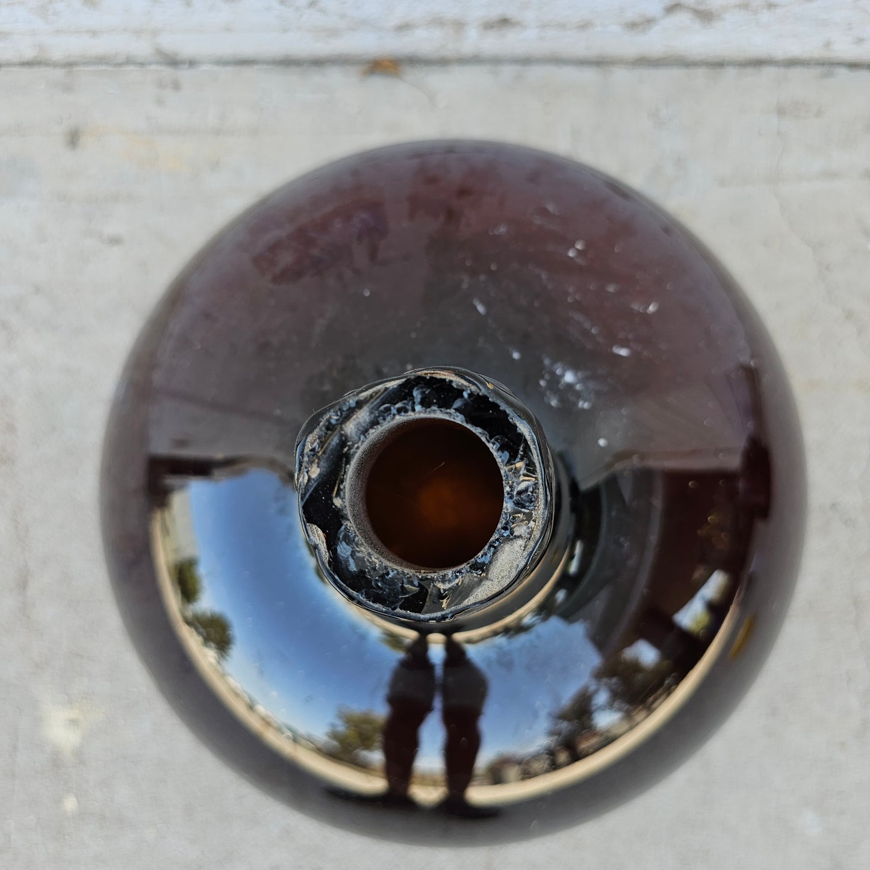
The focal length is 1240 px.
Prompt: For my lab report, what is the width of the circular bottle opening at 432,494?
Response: 0.7 inches.

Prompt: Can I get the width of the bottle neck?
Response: 1.1 inches.

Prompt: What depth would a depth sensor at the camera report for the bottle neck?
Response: 5.3 inches.

